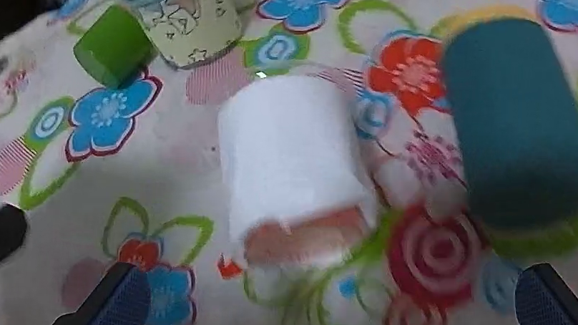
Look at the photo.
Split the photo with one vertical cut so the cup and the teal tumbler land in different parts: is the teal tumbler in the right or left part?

right

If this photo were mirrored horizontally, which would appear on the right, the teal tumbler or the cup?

the cup

